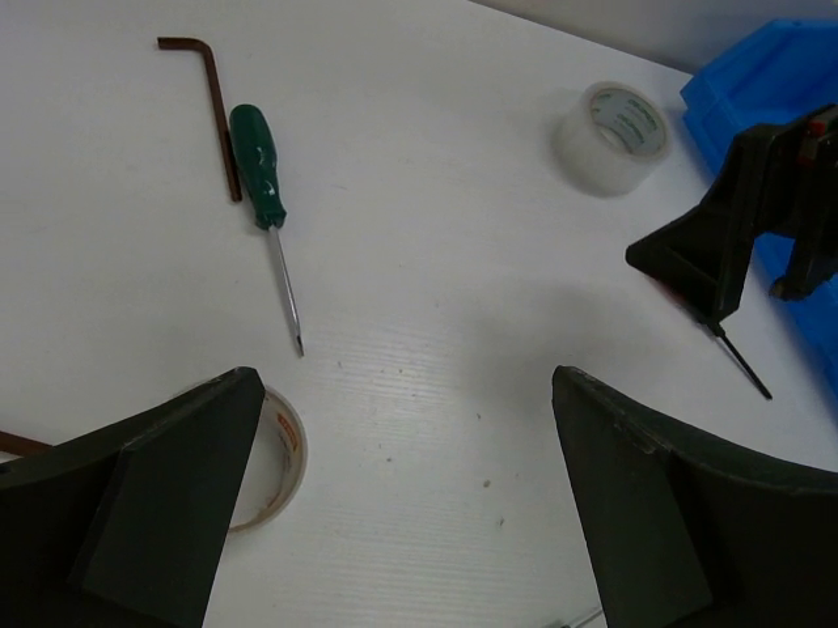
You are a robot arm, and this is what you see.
Gripper's leading side when heading for the green-handled screwdriver @ <261, 165>, camera view: left or right? Left
In the picture, is moving to the green-handled screwdriver @ <261, 165> from the centre a move away from or towards the right edge? Away from
